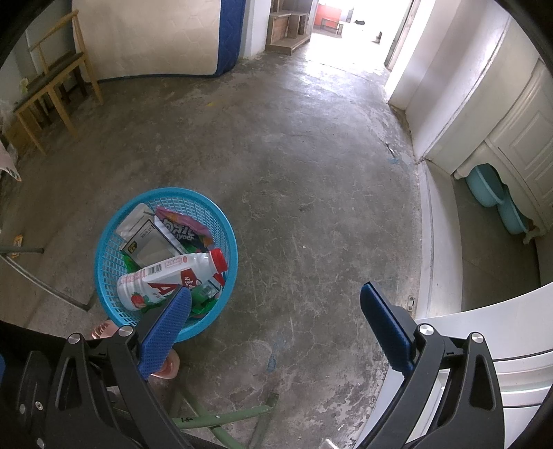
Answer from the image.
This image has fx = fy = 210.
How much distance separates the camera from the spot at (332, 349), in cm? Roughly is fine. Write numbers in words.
forty-one centimetres

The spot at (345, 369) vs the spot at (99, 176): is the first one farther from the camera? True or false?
false

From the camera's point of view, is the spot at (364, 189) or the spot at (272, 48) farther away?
the spot at (272, 48)

